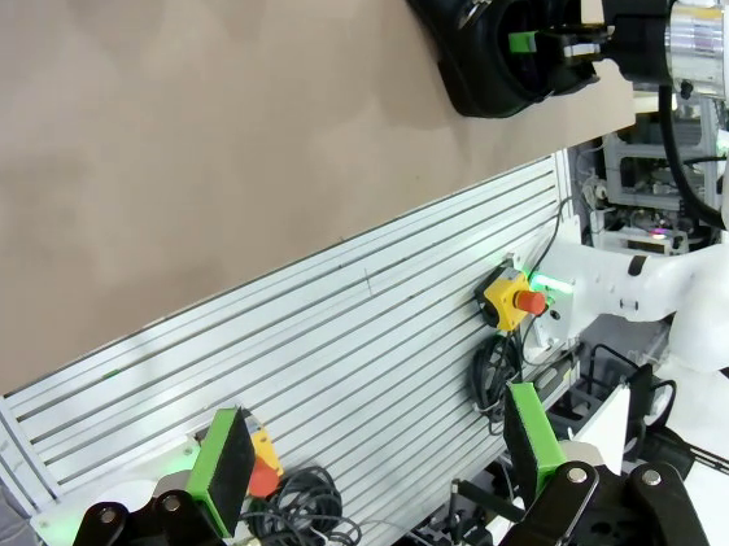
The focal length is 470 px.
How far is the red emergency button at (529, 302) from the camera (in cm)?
75.5
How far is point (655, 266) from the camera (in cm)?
68.3
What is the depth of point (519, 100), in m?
0.43
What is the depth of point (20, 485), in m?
0.38
